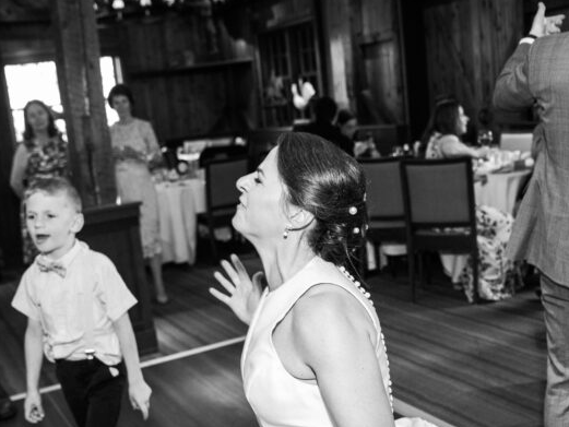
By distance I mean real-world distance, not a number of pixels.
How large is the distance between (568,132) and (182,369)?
2840mm

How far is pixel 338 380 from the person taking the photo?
120 cm

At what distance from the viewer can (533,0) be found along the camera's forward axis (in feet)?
26.7

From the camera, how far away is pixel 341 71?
37.0ft

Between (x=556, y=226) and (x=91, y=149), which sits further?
(x=91, y=149)

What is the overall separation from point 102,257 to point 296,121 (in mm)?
10249

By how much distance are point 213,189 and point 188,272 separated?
0.83 metres

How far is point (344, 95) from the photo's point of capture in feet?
36.9

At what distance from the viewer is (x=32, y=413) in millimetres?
2287

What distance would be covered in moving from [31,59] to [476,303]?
917 centimetres

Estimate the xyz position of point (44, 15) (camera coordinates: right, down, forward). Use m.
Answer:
(-3.73, -3.05, 11.71)

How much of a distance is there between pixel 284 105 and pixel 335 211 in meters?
11.8

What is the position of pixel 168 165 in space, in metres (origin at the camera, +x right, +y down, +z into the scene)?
(-1.27, -0.52, 8.14)

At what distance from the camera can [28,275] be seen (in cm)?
240

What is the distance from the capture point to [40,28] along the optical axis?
1194cm

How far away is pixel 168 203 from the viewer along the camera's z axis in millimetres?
6934

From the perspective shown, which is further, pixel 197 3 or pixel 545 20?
pixel 197 3

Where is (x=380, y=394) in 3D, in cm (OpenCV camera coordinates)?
(16, 30, 120)

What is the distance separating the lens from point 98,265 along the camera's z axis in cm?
239

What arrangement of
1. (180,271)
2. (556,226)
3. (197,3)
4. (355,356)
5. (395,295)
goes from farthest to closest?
(197,3) > (180,271) > (395,295) > (556,226) > (355,356)

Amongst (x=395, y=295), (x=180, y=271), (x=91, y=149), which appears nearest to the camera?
(x=91, y=149)

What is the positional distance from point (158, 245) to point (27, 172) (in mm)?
1214

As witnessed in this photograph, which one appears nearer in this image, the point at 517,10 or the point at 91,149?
the point at 91,149
